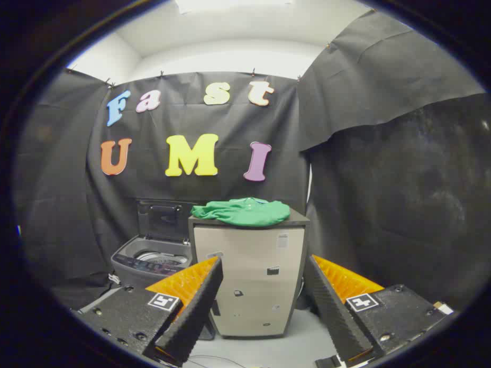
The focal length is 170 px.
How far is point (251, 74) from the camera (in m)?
1.050
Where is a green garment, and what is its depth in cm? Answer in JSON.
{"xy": [245, 212], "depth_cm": 54.9}
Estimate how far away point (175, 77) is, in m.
0.896
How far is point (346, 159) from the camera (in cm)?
76.7
